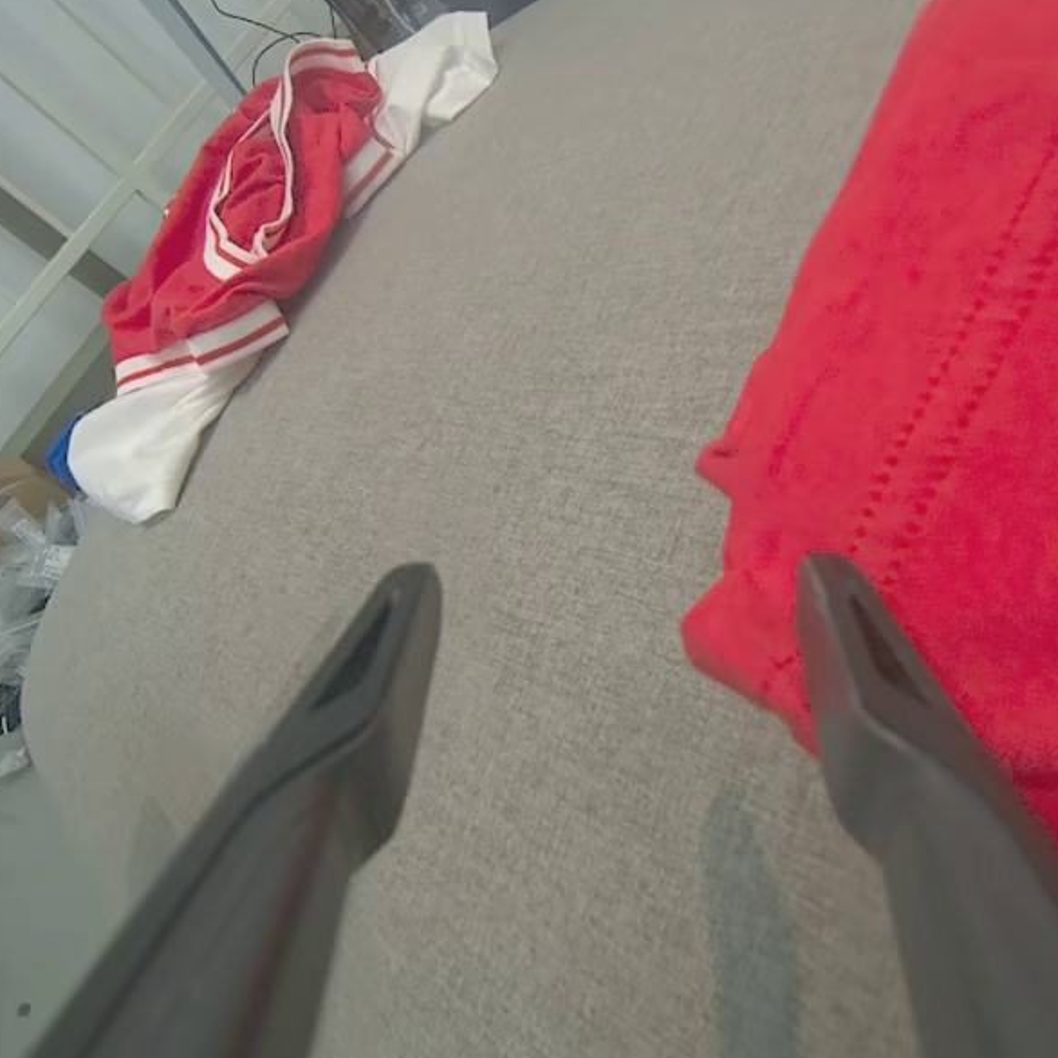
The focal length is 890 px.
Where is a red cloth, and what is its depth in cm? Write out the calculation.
Position in the image: (251, 215)
Endpoints: (158, 365), (356, 54)
Apparent size = sqrt((356 - 158)**2 + (365 - 54)**2) = 369 px
Real size ~ 17.4 cm
Depth = focal length * real size / apparent size = 890 * 17.4 / 369 = 42.0 cm
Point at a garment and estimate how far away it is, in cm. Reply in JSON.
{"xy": [324, 130], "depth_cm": 41.4}
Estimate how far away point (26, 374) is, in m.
2.088
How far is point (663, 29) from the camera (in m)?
0.307
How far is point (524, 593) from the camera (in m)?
0.190
